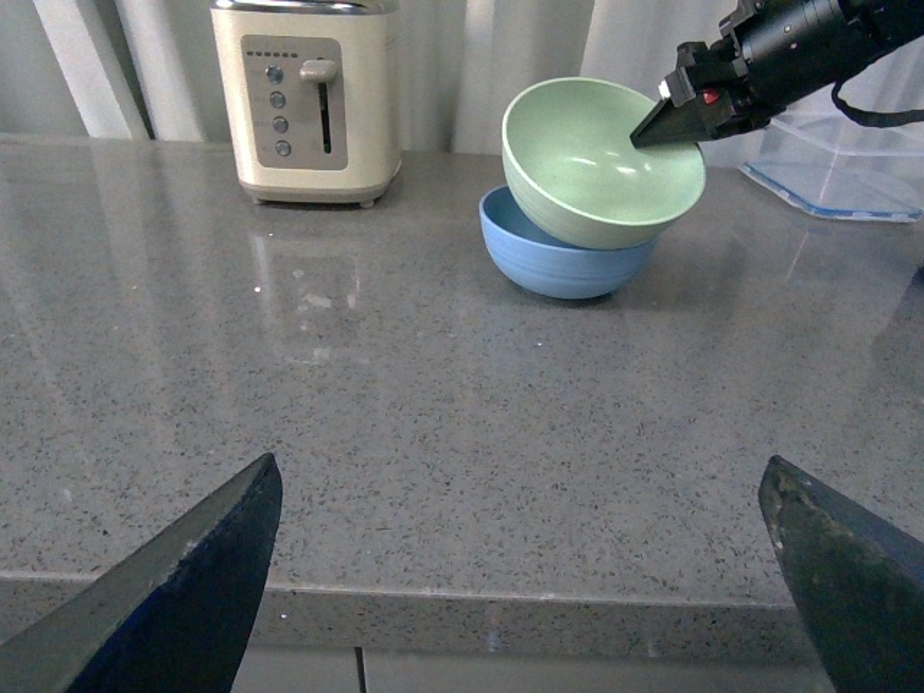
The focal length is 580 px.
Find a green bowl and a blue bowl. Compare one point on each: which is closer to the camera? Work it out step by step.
Green bowl: pixel (595, 191), depth ≈ 44.3 cm
Blue bowl: pixel (546, 266), depth ≈ 38.7 cm
Comparison: 38.7 < 44.3
Closer: blue bowl
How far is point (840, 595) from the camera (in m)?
0.081
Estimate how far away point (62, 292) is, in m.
0.416
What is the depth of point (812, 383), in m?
0.356
